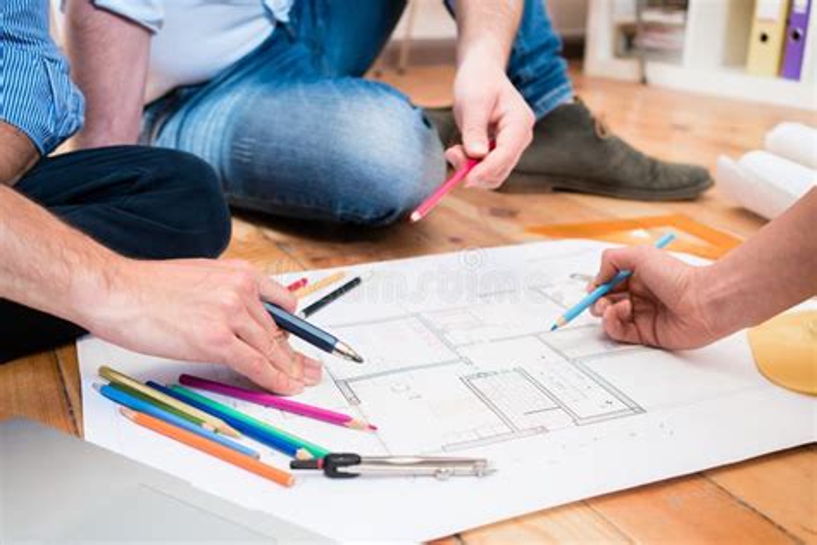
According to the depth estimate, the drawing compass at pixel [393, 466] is 37.7 inches from the camera.
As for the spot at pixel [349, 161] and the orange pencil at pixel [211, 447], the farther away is the spot at pixel [349, 161].
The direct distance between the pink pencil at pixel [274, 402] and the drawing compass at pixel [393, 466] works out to 5.4 inches.
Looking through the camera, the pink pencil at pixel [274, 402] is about 41.2 inches away.
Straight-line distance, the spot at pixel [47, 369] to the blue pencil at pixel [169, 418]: 7.9 inches.
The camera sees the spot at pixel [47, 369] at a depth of 45.5 inches.
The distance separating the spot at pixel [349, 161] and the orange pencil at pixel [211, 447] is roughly 24.3 inches.
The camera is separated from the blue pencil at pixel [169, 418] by 39.9 inches.
